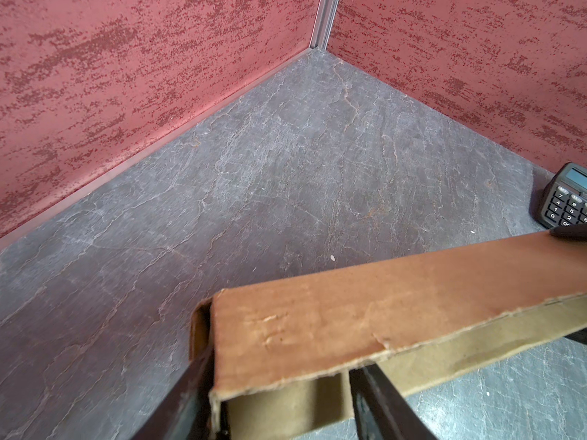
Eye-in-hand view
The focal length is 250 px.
Determine whether the cardboard near (x=351, y=324) is located at a distance greater than 72 millimetres from the camera.
Yes.
Determine whether the surface at (x=80, y=261) is located at a distance greater than 400 millimetres from the camera.
No.
Determine whether the surface at (x=534, y=80) is located at a distance greater than 400 millimetres from the camera.
Yes.
